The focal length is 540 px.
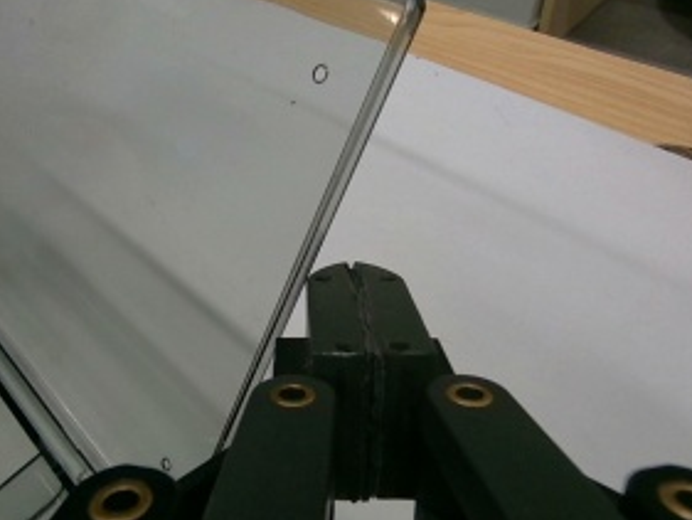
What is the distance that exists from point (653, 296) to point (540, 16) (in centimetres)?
129.5

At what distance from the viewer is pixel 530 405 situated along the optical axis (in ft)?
0.592

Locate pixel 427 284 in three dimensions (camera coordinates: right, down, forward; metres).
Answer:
(0.031, 0.010, 0.214)

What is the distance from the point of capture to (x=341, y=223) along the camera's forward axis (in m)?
0.238

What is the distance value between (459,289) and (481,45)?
0.705 ft

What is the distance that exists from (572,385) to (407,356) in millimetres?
129

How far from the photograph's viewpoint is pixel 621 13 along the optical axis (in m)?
1.477

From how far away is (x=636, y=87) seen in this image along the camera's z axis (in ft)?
1.055

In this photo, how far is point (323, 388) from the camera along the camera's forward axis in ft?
0.232

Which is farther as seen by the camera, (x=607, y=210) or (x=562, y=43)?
(x=562, y=43)

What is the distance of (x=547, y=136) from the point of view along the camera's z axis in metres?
0.267

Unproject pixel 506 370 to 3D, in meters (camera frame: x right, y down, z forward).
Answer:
(0.055, 0.039, 0.189)

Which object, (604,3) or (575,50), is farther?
(604,3)

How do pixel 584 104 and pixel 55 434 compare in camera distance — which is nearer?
pixel 55 434

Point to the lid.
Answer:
(141, 188)

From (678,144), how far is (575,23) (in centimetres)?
134.7

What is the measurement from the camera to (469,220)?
0.235 m

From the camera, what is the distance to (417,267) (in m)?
0.219
